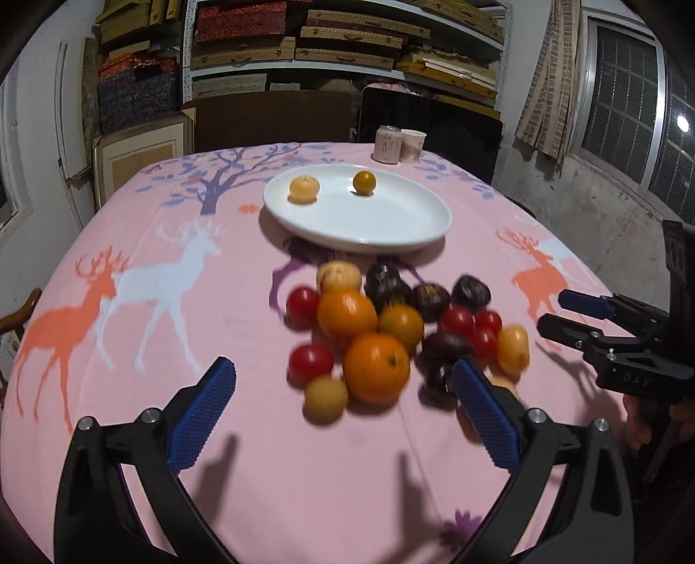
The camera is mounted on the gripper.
> From this vantage point, how far off is the point at 129,298, in millimeters? A rough figure will do. Leave out the unit.
205
> Quick one: depth of the point at 291,392, in millimeters? A rough figure will do. Leave out the unit.
174
> From the camera's viewpoint, is the point at 565,241 closer in than the point at 148,305? Answer yes or no.
No.
> Farther one, the point at 494,167 or the point at 549,166?
point at 494,167
> Would the point at 350,82 be more than 3000 mm from the camera in this shot? Answer yes or no.
No.
> How distant is the point at 148,305 from the point at 291,392, in millimeters? A rough figure will do. Leave out the unit.
163
